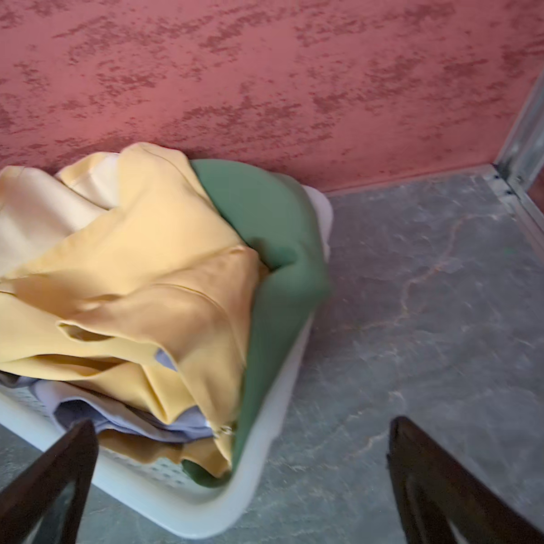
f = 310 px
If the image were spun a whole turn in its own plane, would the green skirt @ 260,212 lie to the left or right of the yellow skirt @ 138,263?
Right
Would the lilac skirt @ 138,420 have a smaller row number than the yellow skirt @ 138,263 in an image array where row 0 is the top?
No
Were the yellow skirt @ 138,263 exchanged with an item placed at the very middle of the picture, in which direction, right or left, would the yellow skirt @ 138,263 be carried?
Right
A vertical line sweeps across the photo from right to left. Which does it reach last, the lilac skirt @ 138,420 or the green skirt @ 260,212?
The lilac skirt
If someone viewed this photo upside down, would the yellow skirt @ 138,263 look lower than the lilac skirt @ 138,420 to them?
Yes
